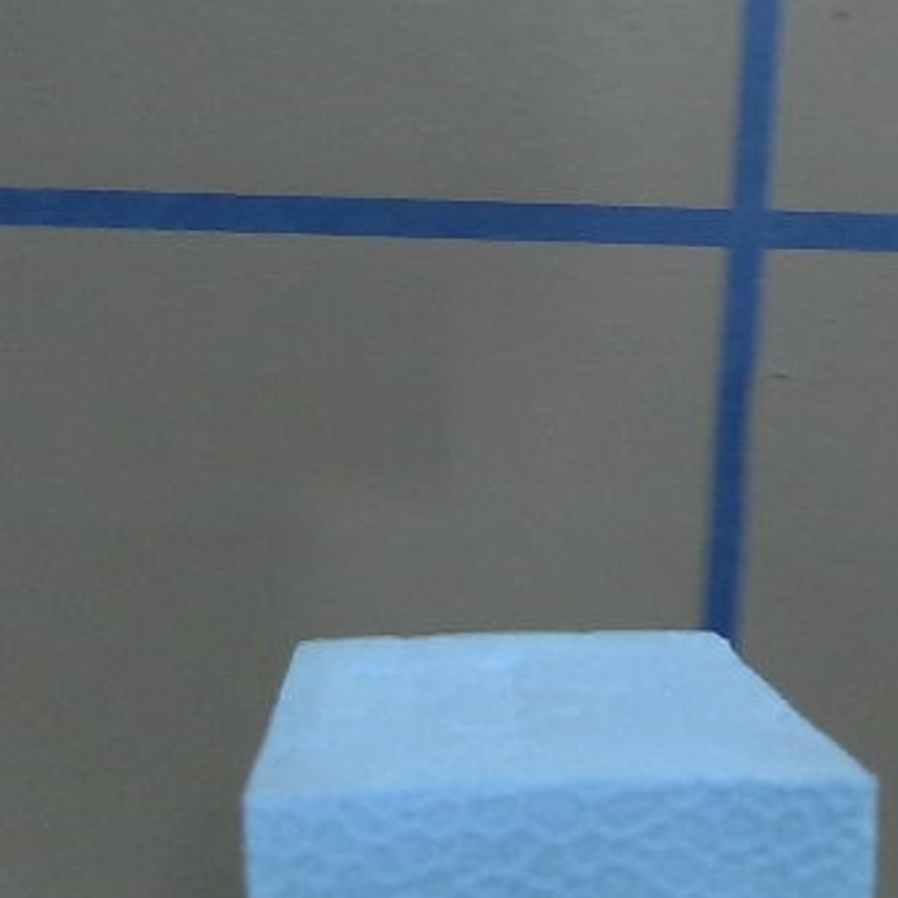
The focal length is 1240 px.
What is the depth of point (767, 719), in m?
0.17
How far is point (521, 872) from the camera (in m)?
0.15
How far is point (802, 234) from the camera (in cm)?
32.2
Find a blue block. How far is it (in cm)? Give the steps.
Pixel: (510, 805)
Endpoints: (245, 805), (875, 805)
Size in pixels = 875 - 245 = 630 px
Physical size ≈ 7.7 cm
Distance from the camera = focal length · physical size / size in pixels = 1240 · 7.7 / 630 = 15.2 cm
